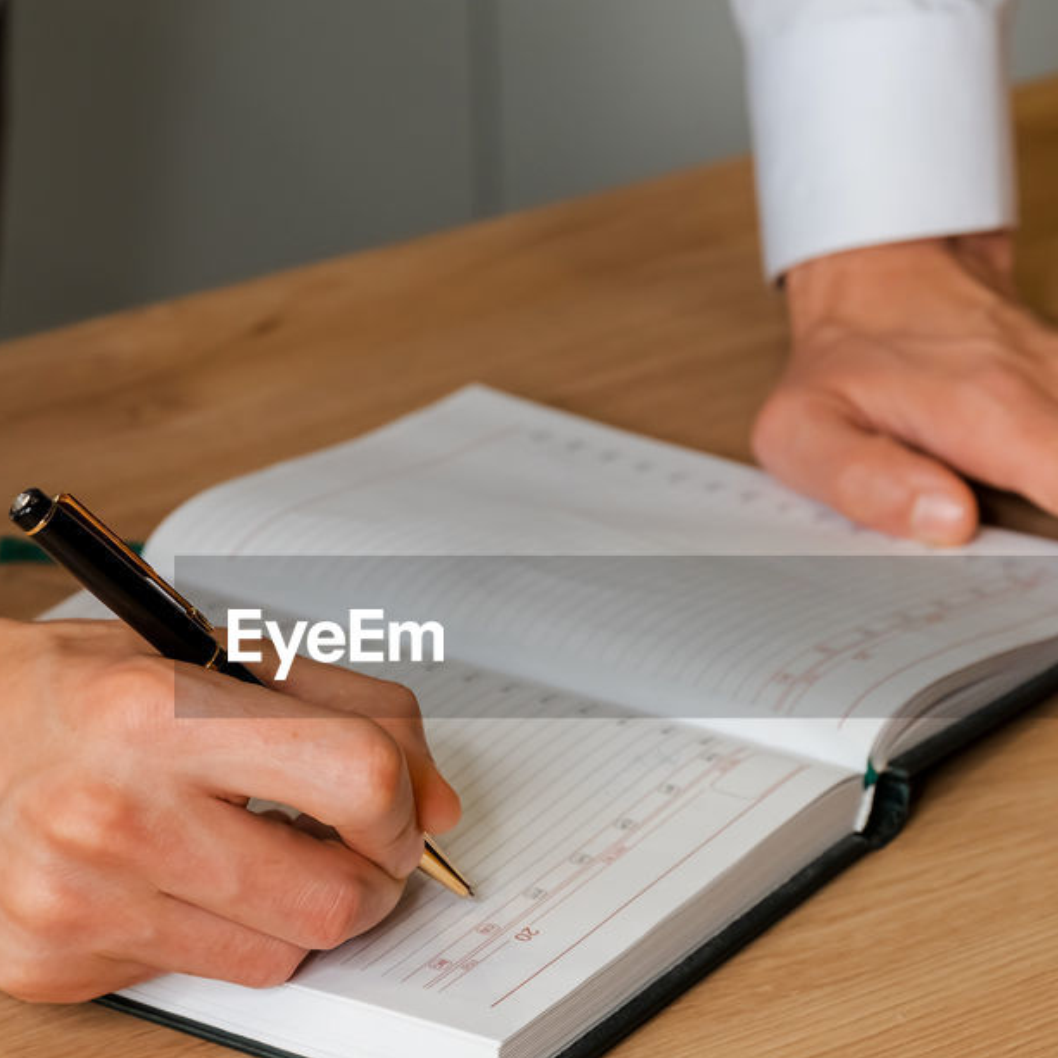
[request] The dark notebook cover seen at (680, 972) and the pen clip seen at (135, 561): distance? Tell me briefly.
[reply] ~14.1 cm
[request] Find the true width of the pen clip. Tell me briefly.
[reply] About 0.3 cm.
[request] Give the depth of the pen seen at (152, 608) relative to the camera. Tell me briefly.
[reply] Its depth is about 68.2 cm.
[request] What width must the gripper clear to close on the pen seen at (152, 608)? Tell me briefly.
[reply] Best guess: 1.2 cm.
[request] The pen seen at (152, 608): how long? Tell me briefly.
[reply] 12.4 cm end to end.
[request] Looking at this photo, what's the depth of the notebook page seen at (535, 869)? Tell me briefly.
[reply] It's roughly 69.1 cm from the lens.
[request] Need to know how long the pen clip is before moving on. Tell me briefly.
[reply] I'd say 4.1 cm.
